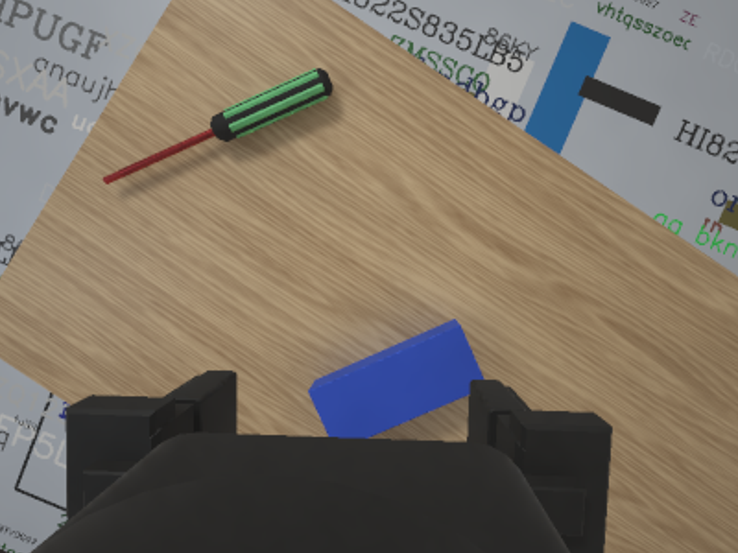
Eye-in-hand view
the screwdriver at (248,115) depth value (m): 0.242
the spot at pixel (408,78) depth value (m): 0.250
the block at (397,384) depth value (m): 0.235
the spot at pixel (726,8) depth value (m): 0.238
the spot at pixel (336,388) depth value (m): 0.237
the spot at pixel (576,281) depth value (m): 0.249
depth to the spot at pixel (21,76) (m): 0.264
